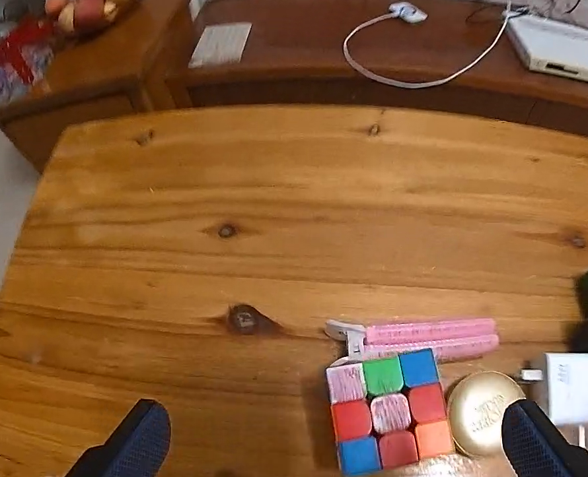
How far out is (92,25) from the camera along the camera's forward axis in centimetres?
76.2

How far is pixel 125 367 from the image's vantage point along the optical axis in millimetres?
243

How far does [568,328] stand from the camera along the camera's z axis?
0.740 feet

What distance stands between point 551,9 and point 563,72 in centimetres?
34.0

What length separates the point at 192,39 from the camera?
92.3cm

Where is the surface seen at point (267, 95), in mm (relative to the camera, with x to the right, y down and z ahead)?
(-63, -326, 882)

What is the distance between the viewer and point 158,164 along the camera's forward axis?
32.5 centimetres

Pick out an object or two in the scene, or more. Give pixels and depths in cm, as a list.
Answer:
- colourful cube (388, 412): 16.7 cm
- pink clip (427, 334): 21.4 cm
- sideboard (398, 65): 79.1 cm
- gold round case (487, 421): 19.1 cm
- wooden table (265, 243): 27.8 cm
- white box (579, 388): 18.2 cm

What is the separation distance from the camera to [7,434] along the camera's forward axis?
0.223 meters

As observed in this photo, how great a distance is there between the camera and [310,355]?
0.236 metres

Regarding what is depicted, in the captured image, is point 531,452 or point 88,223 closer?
point 531,452

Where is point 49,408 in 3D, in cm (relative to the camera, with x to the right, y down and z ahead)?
(-17.7, 11.3, 23.1)

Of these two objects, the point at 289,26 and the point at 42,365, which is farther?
the point at 289,26

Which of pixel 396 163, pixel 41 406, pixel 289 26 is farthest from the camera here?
pixel 289 26

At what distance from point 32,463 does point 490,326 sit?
1.058 ft

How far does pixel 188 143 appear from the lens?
33.3 cm

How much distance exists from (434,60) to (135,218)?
2.470ft
